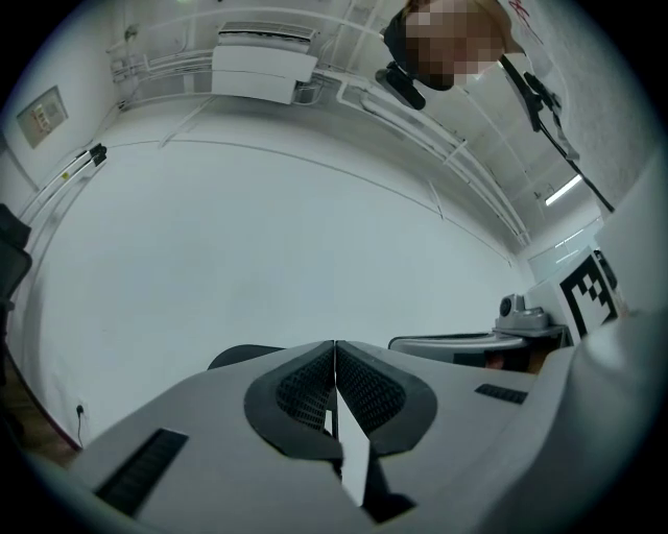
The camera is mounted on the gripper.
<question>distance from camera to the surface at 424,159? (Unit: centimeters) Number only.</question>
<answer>210</answer>
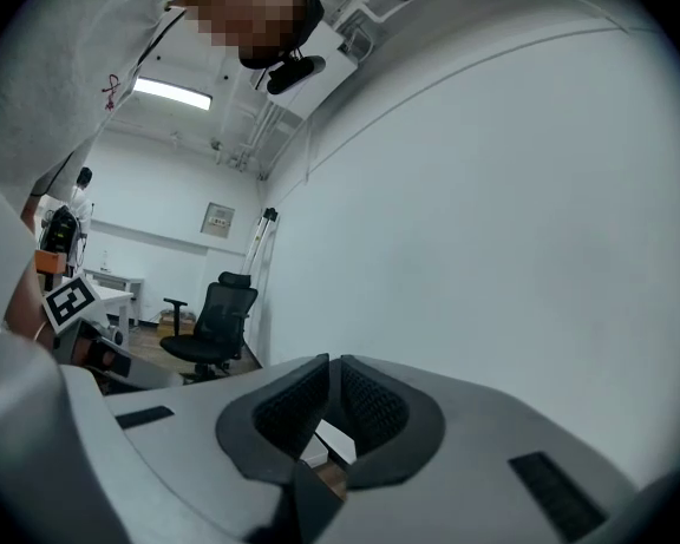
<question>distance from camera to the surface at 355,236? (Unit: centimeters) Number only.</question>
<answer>99</answer>
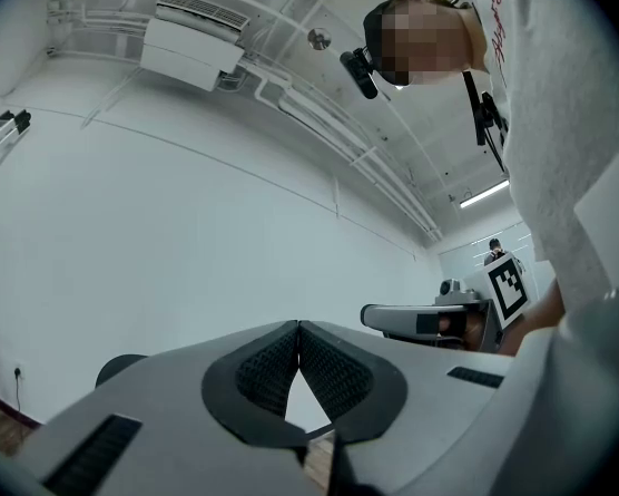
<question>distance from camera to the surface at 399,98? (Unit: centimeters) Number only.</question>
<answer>187</answer>
